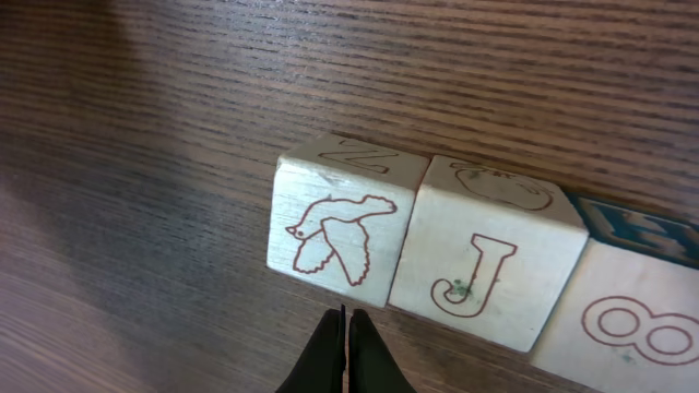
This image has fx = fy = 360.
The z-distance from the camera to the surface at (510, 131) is 86 millimetres.
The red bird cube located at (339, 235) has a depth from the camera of 76 millimetres.
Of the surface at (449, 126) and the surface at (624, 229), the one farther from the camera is the surface at (449, 126).
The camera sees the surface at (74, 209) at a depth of 151 millimetres.
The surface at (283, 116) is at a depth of 104 millimetres.
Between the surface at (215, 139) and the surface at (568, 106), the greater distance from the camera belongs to the surface at (215, 139).
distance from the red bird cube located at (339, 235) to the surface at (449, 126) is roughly 41 millimetres
